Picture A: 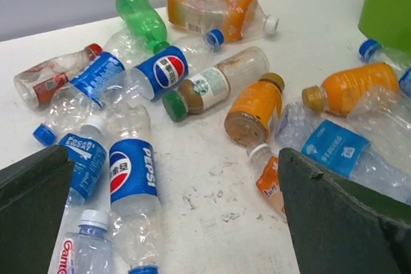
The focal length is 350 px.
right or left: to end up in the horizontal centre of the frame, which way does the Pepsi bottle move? right
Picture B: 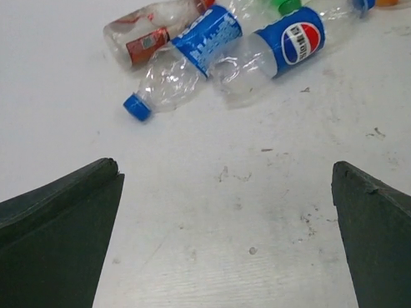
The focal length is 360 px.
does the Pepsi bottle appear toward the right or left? right
